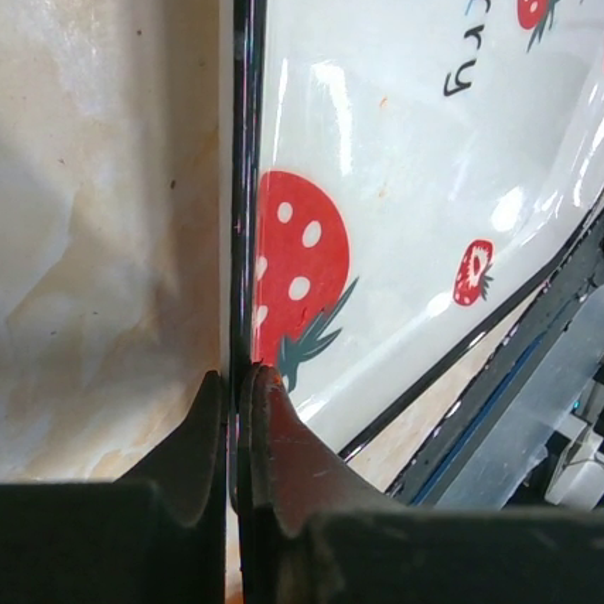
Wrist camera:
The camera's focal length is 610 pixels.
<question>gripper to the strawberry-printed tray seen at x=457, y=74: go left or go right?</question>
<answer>Right.</answer>
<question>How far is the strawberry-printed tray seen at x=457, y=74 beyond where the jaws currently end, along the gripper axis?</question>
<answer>81 mm.</answer>
